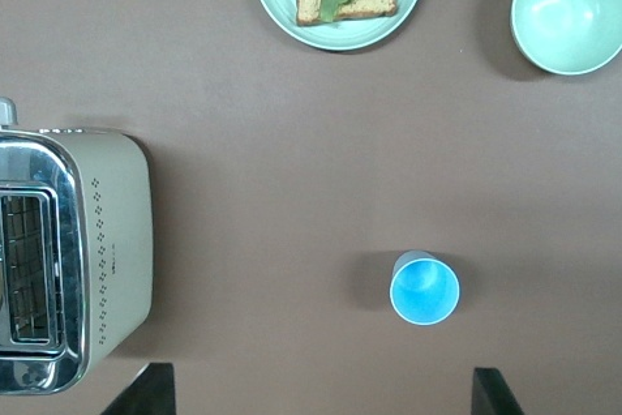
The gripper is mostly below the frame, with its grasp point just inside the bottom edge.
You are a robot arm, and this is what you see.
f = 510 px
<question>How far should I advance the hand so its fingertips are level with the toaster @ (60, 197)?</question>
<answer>28.8 centimetres</answer>
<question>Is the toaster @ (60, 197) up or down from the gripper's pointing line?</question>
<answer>up</answer>
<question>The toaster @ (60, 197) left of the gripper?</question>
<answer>yes</answer>
